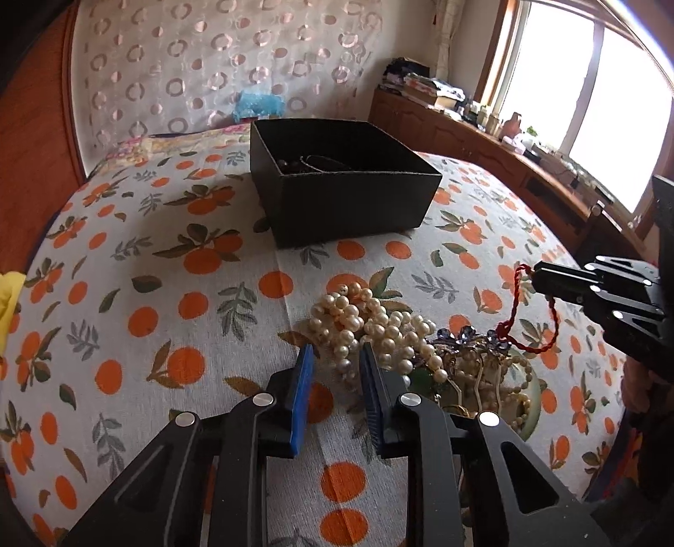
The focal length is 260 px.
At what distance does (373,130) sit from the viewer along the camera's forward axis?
0.765 feet

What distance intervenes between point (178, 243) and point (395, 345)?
0.529 feet

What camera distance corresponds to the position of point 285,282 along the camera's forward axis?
15.7cm

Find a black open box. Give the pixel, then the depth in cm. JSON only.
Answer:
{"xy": [341, 181], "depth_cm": 14.7}

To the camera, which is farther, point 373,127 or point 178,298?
point 373,127

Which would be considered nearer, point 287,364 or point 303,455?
point 303,455

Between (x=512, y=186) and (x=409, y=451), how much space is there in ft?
4.726

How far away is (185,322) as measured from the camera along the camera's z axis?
12.7 centimetres

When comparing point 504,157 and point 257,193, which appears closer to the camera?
point 257,193

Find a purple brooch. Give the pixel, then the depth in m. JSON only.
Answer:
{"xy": [466, 335], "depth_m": 0.133}

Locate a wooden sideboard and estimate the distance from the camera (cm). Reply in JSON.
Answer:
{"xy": [484, 144], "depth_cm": 110.8}

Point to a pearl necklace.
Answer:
(371, 324)

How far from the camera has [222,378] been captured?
11.3 cm

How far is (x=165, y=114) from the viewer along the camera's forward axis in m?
1.258

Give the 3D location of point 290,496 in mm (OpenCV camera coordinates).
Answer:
(-20, 91, 84)

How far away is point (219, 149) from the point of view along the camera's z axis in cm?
26.3

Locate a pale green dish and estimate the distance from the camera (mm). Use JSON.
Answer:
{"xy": [535, 406], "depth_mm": 117}

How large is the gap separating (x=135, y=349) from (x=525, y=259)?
35.5cm

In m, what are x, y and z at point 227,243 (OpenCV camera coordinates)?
(-0.077, -0.030, 0.170)

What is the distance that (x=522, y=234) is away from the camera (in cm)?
27.4

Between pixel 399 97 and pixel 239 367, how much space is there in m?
2.135

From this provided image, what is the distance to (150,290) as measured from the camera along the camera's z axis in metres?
0.134
